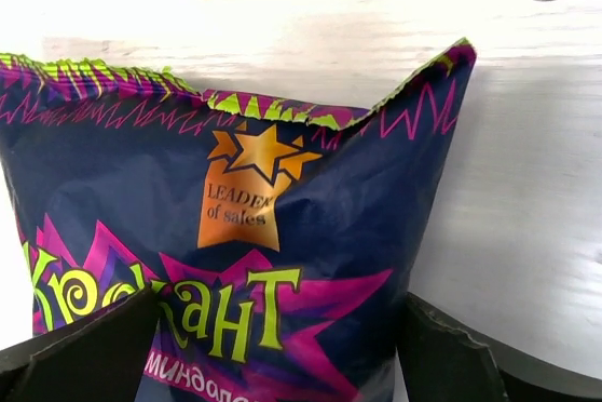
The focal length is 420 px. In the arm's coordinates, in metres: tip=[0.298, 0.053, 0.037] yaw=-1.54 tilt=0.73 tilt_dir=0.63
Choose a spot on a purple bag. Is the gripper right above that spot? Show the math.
Purple bag: at (237, 280)
Spot straight below the gripper: (273, 300)
Error right in the picture ≈ 0.005 m, after correcting for the viewing angle (in raw pixels, the point is left of the landing spot)
Error up in the picture ≈ 0.018 m
Picture right, in the arm's axes = (cos(yaw), sin(yaw)) = (cos(-1.54), sin(-1.54)) = (0.031, -1.000)
Picture up, in the arm's axes = (-sin(yaw), cos(yaw)) = (1.000, 0.031)
Move = error right · picture right + error up · picture up = 0.005 · (0.031, -1.000) + 0.018 · (1.000, 0.031) = (0.018, -0.004) m
Target = tip + move = (0.298, 0.053) + (0.018, -0.004) = (0.316, 0.049) m
Distance to move = √(0.018² + (-0.004)²) = 0.018 m
Lined up (within 0.02 m)? 0.018 < 0.02, so yes
